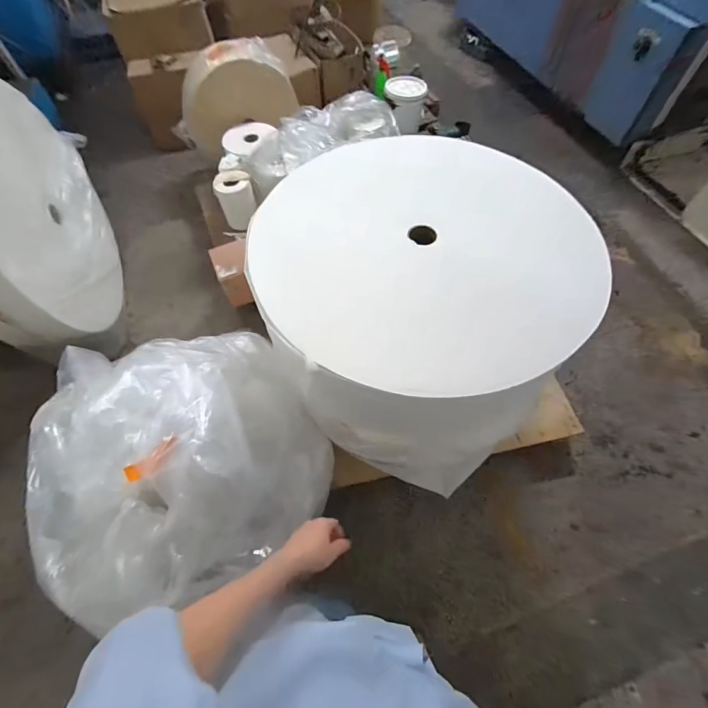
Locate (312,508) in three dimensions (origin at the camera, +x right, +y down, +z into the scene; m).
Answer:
(-0.112, 0.417, 0.973)

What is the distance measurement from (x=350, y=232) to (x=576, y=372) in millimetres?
1169

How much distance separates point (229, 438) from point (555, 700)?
3.844ft

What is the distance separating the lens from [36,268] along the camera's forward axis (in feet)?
4.251

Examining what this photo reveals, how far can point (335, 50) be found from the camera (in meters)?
2.114

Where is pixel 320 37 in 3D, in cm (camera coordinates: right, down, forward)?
(-20.0, -187.2, 213.5)

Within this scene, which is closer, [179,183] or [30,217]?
[30,217]

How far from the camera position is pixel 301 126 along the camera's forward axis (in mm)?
1844

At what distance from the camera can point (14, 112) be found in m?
1.318

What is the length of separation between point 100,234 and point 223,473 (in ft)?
4.958

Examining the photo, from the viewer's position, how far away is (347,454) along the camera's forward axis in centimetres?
140.2

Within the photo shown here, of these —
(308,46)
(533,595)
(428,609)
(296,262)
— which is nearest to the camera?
(296,262)

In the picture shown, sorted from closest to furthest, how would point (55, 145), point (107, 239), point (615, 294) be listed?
point (55, 145)
point (107, 239)
point (615, 294)

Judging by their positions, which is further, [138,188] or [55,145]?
[138,188]

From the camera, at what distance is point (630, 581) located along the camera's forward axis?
44.75 inches

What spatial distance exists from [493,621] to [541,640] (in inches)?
5.33

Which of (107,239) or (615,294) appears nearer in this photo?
(107,239)

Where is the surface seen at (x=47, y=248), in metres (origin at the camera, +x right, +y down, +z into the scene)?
(-1.152, -0.395, 1.354)

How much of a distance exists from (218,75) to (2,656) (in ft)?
8.290

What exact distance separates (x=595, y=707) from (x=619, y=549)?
0.437 meters

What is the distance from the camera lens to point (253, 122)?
1.870 metres

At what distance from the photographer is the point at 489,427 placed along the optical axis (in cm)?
131.0

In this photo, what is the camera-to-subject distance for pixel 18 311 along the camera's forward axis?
1.272 meters
